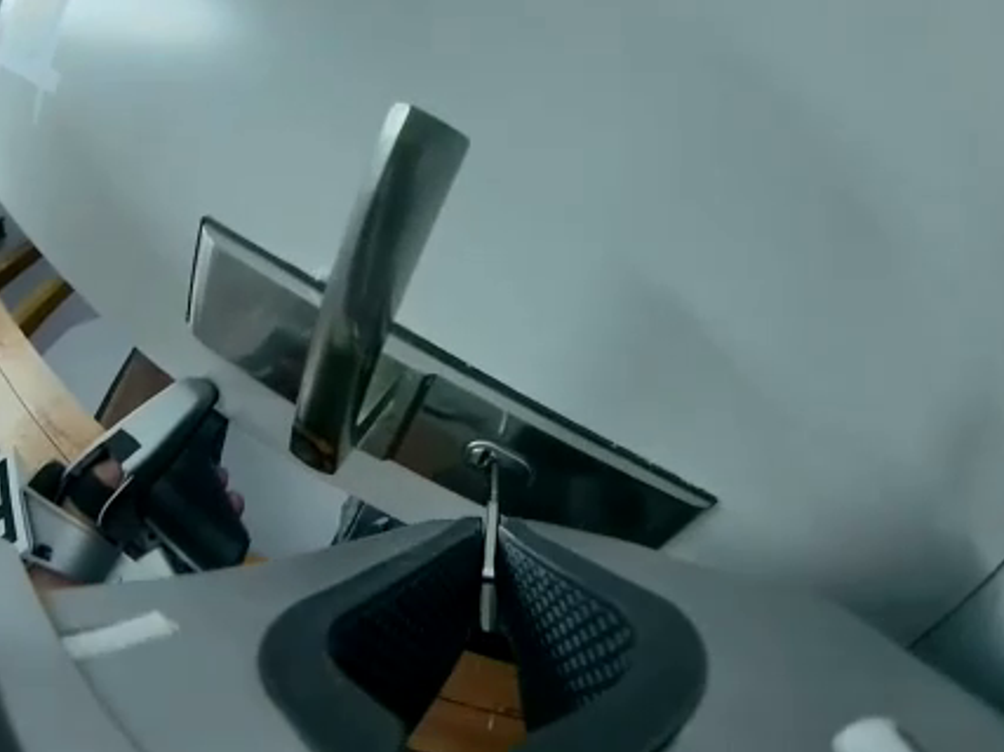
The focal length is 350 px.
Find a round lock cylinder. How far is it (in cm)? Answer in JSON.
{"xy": [497, 454], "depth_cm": 18.1}
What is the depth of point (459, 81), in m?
0.12
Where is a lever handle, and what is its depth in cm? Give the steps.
Pixel: (370, 290)
Opposite edges: (330, 274), (400, 300)
Apparent size = √((400 − 330)² + (300 − 274)²) = 75 px
True size ≈ 2.2 cm
Depth = focal length × true size ÷ apparent size = 350 × 2.2 ÷ 75 = 10.3 cm
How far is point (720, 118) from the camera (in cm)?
11.4
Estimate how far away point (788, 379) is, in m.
0.15
